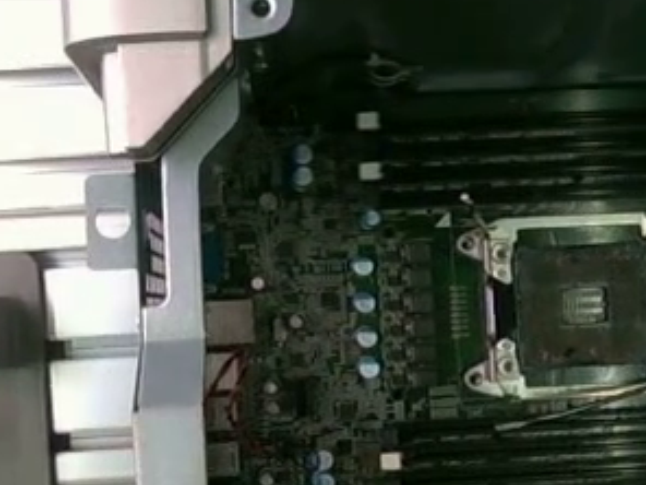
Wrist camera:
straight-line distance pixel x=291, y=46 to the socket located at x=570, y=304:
16.2 centimetres
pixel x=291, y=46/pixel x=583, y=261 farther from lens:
pixel x=583, y=261
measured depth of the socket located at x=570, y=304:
36.2 centimetres
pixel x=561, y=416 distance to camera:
35.9 centimetres
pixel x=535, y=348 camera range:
36.0 centimetres
